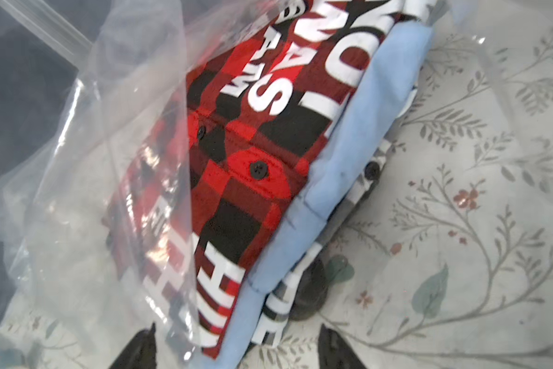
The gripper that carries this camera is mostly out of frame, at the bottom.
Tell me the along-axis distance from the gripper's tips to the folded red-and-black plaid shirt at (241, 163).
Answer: Roughly 13.4 cm.
